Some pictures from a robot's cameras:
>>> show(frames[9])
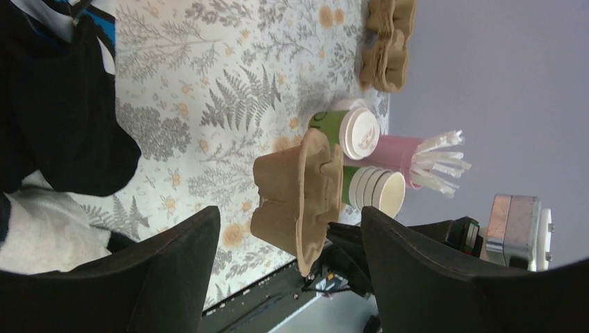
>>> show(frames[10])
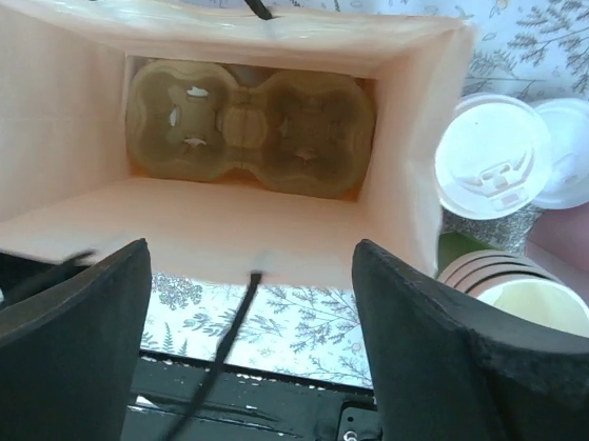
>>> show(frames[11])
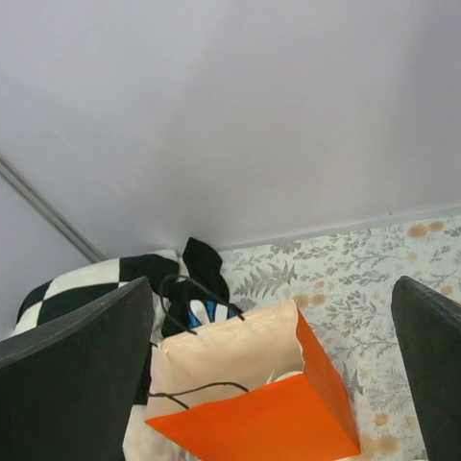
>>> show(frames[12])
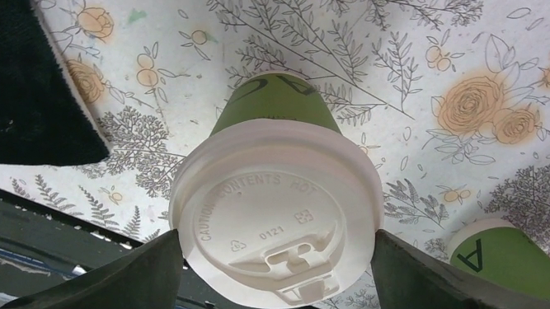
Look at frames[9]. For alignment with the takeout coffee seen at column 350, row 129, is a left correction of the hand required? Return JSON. {"answer": false}
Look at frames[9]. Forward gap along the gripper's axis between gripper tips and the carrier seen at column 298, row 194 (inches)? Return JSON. {"answer_in": 1.1}
